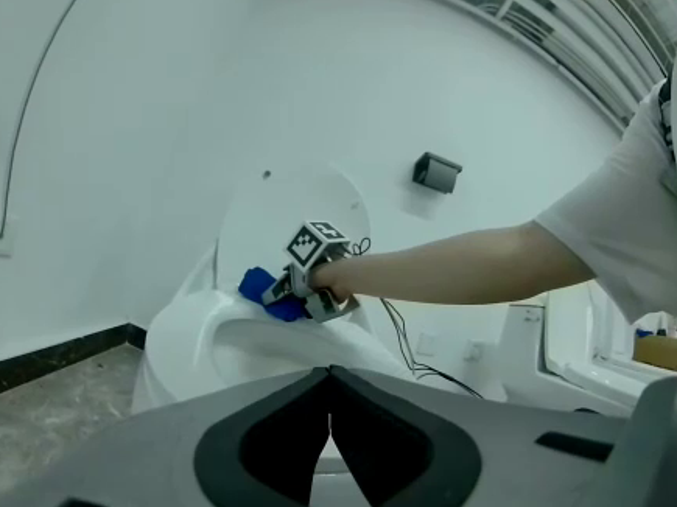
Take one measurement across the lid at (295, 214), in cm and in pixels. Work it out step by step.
Actual size ~ 38.2 cm
Edge pixels: (218, 238), (360, 195)
Apparent size = sqrt((360 - 218)**2 + (238 - 195)**2) = 148 px
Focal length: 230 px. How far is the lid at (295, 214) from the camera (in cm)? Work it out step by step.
Distance from the camera = focal length * actual size / apparent size = 230 * 38.2 / 148 = 59.4 cm
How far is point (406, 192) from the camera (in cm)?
93.4
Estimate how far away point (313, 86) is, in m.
0.94
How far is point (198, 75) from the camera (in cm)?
82.9
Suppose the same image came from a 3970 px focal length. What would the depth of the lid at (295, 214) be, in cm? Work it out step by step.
Distance from the camera = focal length * actual size / apparent size = 3970 * 38.2 / 148 = 1024.7 cm
